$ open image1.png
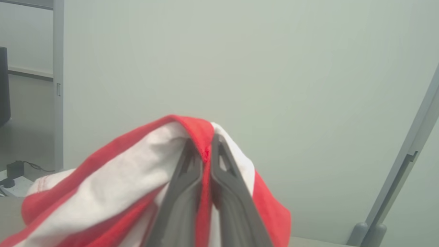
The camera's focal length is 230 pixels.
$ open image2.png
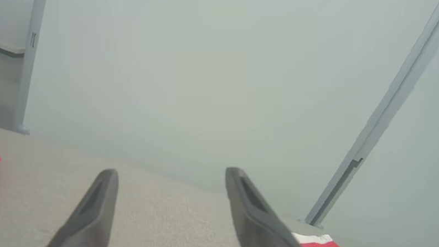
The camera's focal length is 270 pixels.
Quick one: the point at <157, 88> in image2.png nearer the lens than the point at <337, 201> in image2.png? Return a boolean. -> True
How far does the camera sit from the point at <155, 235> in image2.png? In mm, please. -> 318mm
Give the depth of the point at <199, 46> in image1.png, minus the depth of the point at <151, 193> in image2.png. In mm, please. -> 153mm
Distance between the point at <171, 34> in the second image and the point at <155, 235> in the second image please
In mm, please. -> 538mm
